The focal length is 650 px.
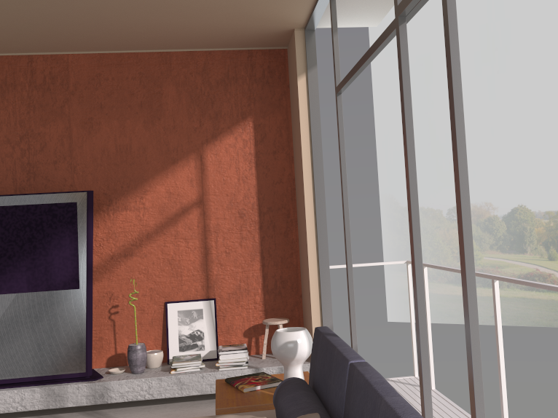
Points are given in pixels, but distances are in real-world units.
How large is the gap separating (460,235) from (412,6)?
1.04 metres

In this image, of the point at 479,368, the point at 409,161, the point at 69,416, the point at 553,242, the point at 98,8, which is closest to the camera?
the point at 479,368

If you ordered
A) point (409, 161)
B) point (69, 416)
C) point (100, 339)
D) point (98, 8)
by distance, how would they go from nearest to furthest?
point (409, 161) < point (98, 8) < point (69, 416) < point (100, 339)

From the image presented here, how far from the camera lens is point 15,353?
17.7 feet

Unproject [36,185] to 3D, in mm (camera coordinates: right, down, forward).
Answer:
(-2189, -215, 5905)

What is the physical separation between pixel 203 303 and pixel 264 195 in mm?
1143

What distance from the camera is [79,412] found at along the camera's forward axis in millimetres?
5495

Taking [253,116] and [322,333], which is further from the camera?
[253,116]

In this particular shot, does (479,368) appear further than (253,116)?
No

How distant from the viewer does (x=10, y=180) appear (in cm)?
588

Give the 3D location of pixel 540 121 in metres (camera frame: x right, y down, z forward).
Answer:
(8.41, -2.82, 20.41)

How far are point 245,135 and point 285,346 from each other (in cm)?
310

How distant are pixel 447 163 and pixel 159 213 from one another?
1766 cm

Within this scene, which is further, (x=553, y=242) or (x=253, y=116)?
(x=553, y=242)

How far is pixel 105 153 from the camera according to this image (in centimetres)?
597

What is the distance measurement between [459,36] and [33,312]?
1957 cm

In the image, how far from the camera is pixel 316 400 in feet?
8.76

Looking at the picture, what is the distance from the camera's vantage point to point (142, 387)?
5.38m

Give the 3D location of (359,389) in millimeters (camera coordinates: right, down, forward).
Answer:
(267, 599, 2146)

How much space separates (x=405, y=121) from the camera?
287 cm

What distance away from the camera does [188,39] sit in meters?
5.76

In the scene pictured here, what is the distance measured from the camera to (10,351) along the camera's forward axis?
17.7ft

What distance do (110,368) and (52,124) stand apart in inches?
89.1
